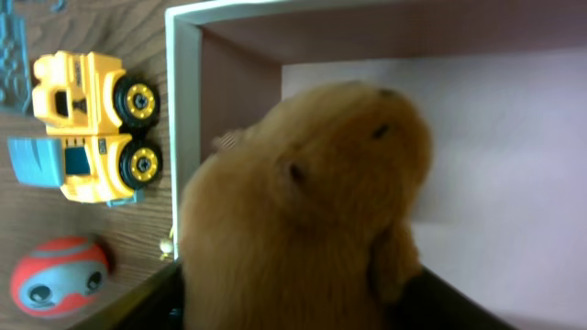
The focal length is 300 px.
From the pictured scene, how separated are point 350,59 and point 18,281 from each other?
26.1 centimetres

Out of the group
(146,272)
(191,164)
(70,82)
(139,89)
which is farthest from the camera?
(146,272)

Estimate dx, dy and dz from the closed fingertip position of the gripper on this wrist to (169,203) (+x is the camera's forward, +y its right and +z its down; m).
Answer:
(0.127, -0.091, -0.005)

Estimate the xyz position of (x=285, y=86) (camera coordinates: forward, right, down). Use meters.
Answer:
(0.180, -0.003, -0.047)

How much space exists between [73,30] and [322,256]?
0.277m

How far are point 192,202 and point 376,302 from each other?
0.171 feet

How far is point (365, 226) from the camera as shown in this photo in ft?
0.238

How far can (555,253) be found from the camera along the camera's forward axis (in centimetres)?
14.2

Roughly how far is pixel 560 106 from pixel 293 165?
0.140 meters

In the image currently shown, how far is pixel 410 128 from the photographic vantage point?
0.079 meters

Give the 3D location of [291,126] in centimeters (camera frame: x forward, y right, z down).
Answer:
(8.0, 0.0, -1.0)

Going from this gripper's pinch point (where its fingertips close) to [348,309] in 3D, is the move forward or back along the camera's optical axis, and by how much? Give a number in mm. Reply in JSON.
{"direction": "back", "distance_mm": 25}

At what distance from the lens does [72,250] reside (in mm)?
219

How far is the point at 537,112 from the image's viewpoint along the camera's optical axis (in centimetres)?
13.8

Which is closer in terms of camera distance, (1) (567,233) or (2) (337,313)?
(2) (337,313)

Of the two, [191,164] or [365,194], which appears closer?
[365,194]

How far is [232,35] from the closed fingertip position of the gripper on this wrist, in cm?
8.8

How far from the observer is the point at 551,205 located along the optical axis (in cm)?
14.0

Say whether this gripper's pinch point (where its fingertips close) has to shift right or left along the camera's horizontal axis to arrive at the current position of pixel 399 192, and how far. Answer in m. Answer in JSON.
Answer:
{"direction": "right", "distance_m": 0.028}

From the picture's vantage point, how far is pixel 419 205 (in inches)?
6.35

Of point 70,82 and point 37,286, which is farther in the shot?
point 37,286

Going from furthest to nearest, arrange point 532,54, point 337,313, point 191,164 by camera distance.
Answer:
point 532,54, point 191,164, point 337,313

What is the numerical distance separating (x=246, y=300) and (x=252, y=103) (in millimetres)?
96

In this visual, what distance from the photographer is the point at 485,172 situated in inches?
5.84

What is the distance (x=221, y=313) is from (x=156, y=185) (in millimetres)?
179

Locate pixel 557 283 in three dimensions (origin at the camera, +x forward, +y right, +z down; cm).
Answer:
(14.3, 12.9, 5.8)

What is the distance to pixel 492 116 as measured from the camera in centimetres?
14.5
